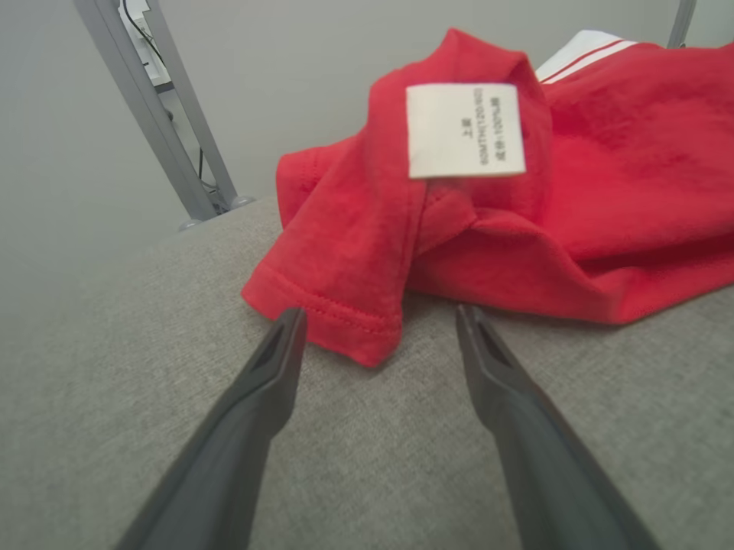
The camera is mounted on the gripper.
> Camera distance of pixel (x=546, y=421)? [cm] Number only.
6.5
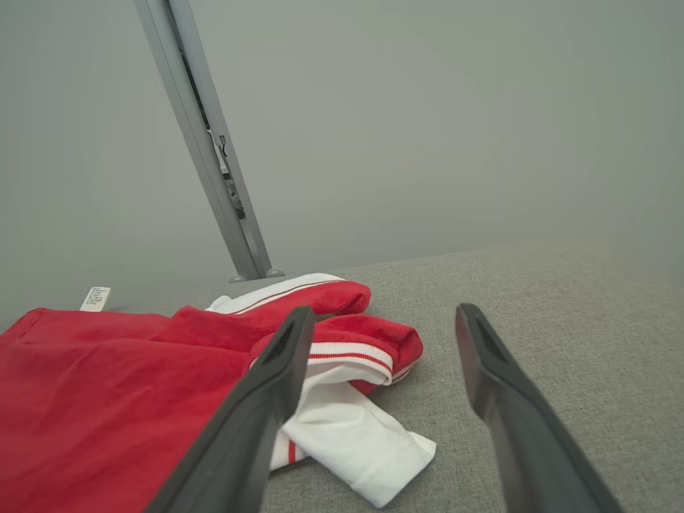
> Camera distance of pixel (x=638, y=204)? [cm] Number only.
60.9
